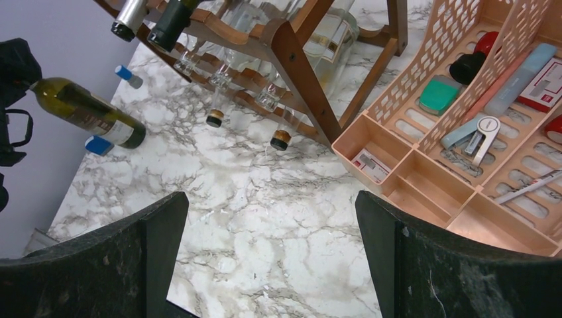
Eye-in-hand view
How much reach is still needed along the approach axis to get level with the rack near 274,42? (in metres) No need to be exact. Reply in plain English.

It's 0.16m.

